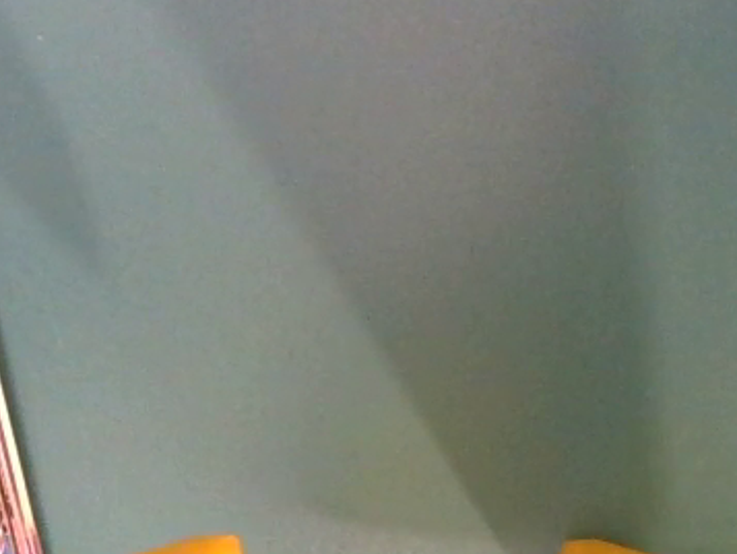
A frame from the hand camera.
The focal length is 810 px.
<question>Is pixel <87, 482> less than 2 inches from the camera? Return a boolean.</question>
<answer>false</answer>
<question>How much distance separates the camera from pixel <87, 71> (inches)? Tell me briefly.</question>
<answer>3.9 inches from the camera.</answer>
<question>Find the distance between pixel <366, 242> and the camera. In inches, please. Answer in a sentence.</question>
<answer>Pixel <366, 242> sits about 3.4 inches away.</answer>
